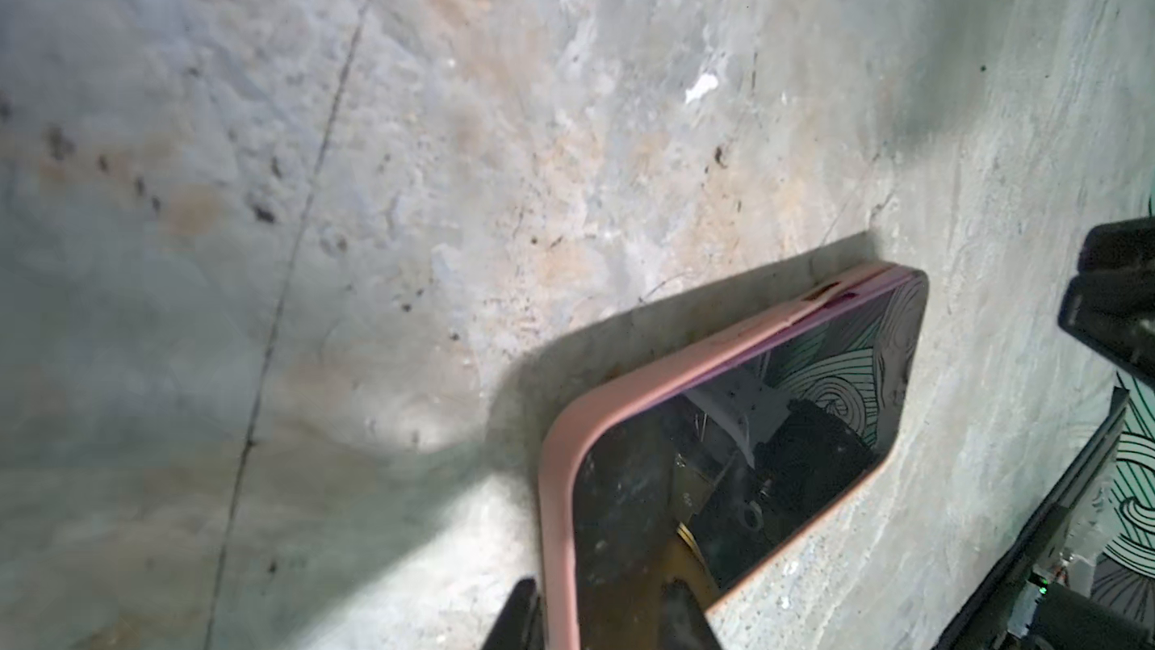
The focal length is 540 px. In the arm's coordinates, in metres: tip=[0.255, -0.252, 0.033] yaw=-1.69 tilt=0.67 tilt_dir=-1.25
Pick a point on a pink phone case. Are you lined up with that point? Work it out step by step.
Pink phone case: pixel (557, 517)
Where the gripper would land if it went straight down: (513, 526)
Offset right in the image ≈ 0.004 m
Offset up in the image ≈ 0.006 m
Image right, in the arm's axes = (cos(yaw), sin(yaw)) = (cos(-1.69), sin(-1.69)) = (-0.119, -0.993)
Image up, in the arm's axes = (-sin(yaw), cos(yaw)) = (0.993, -0.119)
Move = offset right · image right + offset up · image up = 0.004 · (-0.119, -0.993) + 0.006 · (0.993, -0.119) = (0.005, -0.005) m
Goal = tip + move = (0.255, -0.252) + (0.005, -0.005) = (0.260, -0.257) m
Length of the move = √(0.005² + (-0.005)²) = 0.007 m
Lined up (within 0.02 m)? 0.007 < 0.02, so yes
